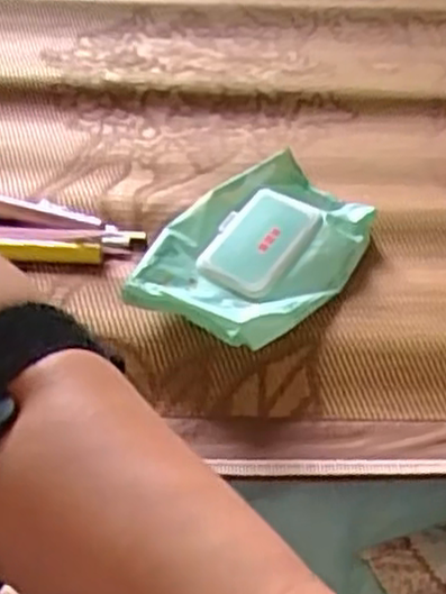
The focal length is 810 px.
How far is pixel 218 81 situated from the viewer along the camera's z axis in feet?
2.816

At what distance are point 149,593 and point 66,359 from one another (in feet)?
0.230

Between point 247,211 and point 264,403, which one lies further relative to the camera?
point 247,211

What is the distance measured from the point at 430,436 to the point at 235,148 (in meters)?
0.353

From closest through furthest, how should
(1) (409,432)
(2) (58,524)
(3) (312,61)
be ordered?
1. (2) (58,524)
2. (1) (409,432)
3. (3) (312,61)

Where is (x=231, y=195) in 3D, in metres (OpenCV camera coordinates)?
(0.008, -0.081, 0.666)

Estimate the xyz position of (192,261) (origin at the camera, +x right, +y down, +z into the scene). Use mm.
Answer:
(-23, -27, 626)

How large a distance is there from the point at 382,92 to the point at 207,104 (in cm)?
17.6

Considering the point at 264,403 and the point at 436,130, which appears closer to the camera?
the point at 264,403

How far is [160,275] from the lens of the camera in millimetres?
613

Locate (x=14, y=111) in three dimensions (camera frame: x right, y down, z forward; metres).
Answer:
(-0.205, -0.181, 0.825)

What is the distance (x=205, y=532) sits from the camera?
0.582ft

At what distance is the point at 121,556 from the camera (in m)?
0.179

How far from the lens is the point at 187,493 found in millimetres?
186

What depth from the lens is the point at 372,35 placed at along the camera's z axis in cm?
91.4

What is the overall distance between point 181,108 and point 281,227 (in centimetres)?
24.6

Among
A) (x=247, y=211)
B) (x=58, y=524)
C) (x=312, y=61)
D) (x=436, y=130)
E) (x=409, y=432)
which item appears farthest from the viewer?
(x=312, y=61)

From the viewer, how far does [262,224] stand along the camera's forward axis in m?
0.631

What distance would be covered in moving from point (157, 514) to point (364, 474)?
0.363 meters

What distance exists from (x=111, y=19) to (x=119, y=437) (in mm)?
853

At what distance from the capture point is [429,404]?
56.4cm

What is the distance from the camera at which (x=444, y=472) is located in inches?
20.46

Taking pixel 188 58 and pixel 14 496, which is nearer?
pixel 14 496
